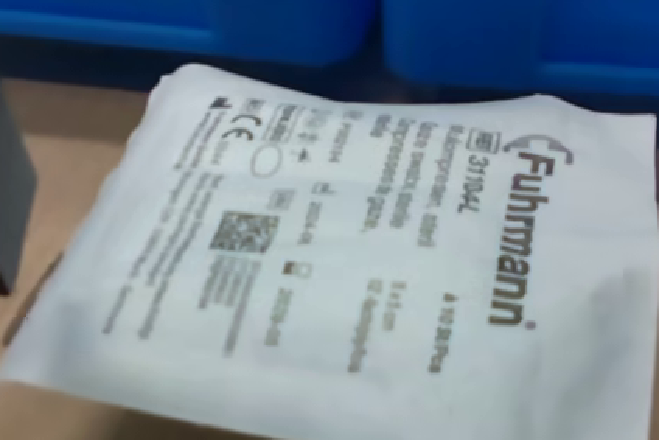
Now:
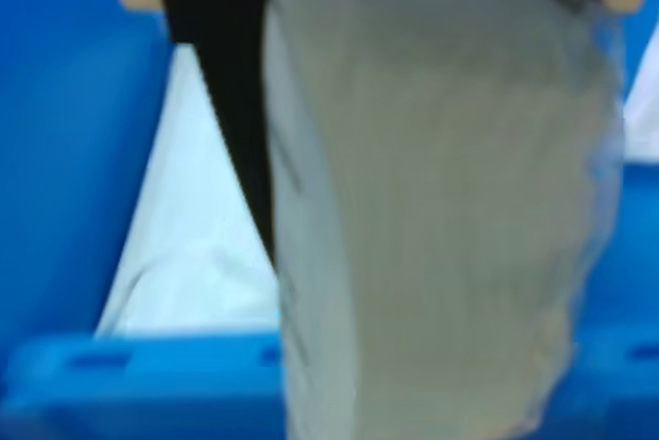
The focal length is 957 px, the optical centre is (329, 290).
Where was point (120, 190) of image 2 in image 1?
out of view
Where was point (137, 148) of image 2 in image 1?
out of view
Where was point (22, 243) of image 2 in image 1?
out of view
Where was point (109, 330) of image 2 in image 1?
out of view
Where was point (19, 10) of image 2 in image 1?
out of view
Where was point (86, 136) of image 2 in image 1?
out of view
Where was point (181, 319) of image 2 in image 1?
out of view
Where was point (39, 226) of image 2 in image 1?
out of view
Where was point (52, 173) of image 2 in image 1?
out of view
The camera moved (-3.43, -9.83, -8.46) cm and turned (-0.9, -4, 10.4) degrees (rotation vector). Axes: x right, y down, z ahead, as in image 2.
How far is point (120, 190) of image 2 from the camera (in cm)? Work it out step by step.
Same point in image 1: out of view, so can't triangulate
Estimated depth ≈ 36.5 cm
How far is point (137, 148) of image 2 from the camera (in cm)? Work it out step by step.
Same point in image 1: out of view, so can't triangulate
Estimated depth ≈ 38.0 cm
